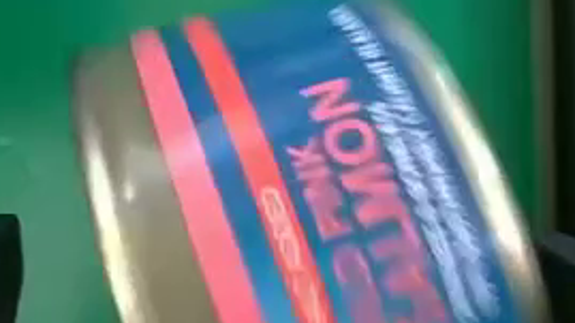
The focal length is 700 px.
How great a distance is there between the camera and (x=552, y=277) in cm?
9.2

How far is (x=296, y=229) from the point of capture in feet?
0.250

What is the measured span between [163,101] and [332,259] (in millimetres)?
26

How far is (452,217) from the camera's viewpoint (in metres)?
0.079

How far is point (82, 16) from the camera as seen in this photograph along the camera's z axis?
171mm

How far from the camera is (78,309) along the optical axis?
163 millimetres

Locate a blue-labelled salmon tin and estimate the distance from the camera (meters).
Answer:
(313,285), 0.076 meters

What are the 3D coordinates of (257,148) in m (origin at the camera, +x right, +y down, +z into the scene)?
(-0.004, -0.001, 0.078)

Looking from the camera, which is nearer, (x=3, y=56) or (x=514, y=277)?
(x=514, y=277)

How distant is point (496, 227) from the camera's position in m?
0.081

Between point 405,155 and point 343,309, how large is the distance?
0.018 metres

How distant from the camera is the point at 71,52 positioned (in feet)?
0.558

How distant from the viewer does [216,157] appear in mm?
77

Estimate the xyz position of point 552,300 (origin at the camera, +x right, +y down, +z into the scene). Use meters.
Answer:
(0.033, 0.017, 0.092)

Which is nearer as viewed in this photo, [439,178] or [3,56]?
[439,178]

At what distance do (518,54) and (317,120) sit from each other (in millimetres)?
107

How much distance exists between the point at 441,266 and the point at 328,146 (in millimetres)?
18
